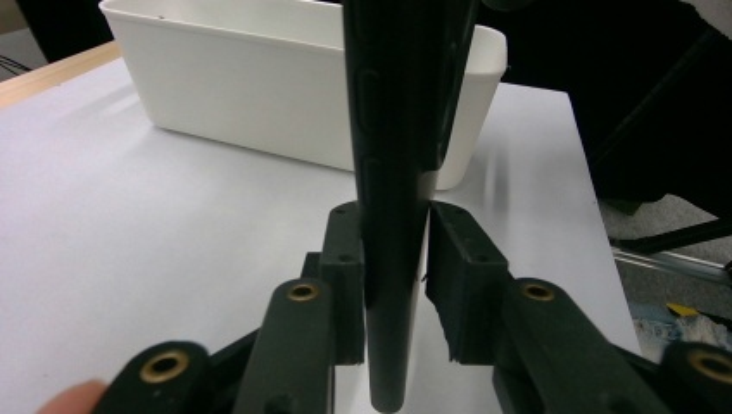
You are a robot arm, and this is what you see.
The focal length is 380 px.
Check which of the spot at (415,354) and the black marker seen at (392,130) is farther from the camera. The spot at (415,354)
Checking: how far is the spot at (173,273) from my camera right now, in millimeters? 212mm
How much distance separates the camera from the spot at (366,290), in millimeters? 87mm
